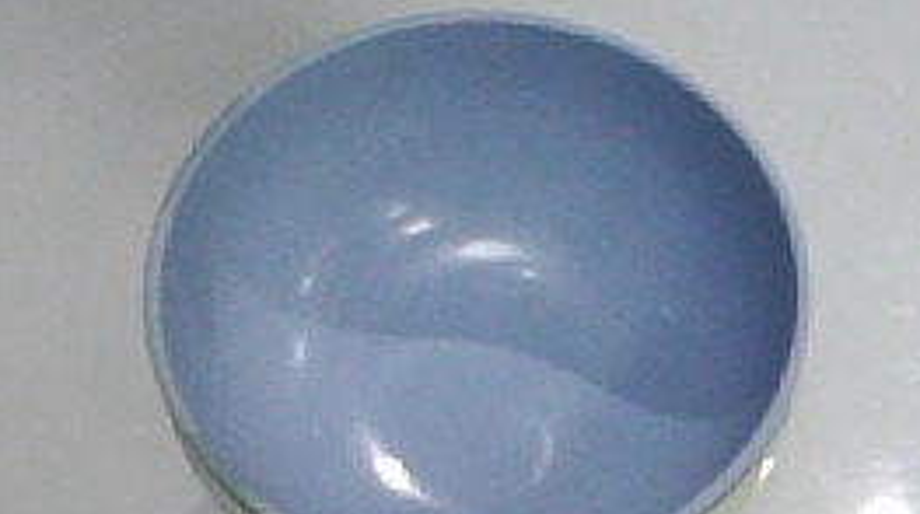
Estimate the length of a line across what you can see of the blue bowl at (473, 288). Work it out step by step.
Real span ≈ 13.4 cm
Edge pixels: (148, 304), (802, 304)
Span in the image = 802 - 148 = 654 px
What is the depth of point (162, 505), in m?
0.41
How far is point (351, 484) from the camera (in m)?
0.40
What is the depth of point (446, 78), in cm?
38.2
